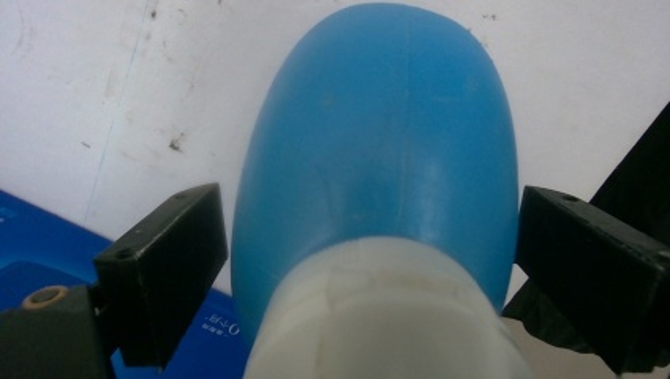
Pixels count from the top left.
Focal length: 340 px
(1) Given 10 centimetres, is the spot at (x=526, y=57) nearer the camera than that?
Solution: No
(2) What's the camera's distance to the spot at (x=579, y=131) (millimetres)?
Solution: 211 millimetres
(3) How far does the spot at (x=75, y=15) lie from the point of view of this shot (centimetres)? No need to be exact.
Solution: 20 centimetres
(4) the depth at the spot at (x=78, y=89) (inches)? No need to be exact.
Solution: 8 inches
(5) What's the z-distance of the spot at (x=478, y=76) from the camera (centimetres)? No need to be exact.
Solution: 5 centimetres
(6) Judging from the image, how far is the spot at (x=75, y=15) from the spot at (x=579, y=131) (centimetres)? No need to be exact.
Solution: 31 centimetres
